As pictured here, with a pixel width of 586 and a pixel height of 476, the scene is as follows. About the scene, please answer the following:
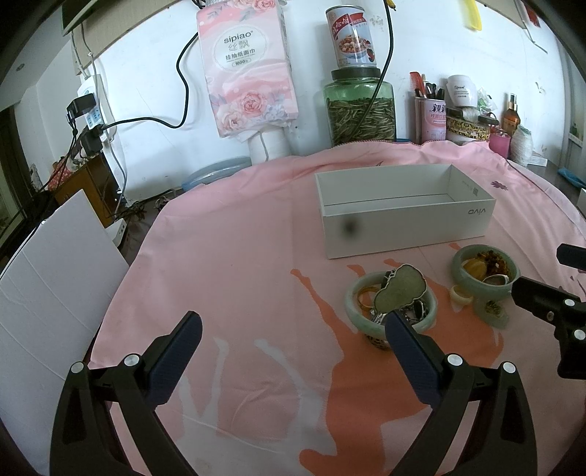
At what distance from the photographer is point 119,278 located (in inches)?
8.91

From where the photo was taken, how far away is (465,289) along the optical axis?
13.6cm

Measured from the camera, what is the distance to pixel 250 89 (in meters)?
0.267

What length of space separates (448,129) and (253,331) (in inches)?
19.13

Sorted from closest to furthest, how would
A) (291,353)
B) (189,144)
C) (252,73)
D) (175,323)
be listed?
(291,353) < (175,323) < (252,73) < (189,144)

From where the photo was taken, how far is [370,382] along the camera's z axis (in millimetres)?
116

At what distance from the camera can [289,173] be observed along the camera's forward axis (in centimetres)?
32.0

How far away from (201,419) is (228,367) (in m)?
0.045

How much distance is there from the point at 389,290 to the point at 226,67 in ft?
1.174

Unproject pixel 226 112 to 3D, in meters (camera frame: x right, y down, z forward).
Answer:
(-0.100, -0.204, 0.284)

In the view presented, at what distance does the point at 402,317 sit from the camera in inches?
3.55

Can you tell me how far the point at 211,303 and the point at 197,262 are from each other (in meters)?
0.066

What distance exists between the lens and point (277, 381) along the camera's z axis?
5.04 inches

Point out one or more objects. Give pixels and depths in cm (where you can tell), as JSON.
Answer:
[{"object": "tissue pack", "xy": [249, 69], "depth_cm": 24.8}, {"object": "open white vivo box", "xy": [403, 216], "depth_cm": 17.3}, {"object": "pale jade pendant", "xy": [401, 287], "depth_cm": 14.7}, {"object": "white board", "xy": [48, 278]}]

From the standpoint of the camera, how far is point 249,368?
139 mm

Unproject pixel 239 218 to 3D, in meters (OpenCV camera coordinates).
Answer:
(-0.070, -0.039, 0.285)

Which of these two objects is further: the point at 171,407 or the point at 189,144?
the point at 189,144

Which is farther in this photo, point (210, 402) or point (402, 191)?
point (402, 191)
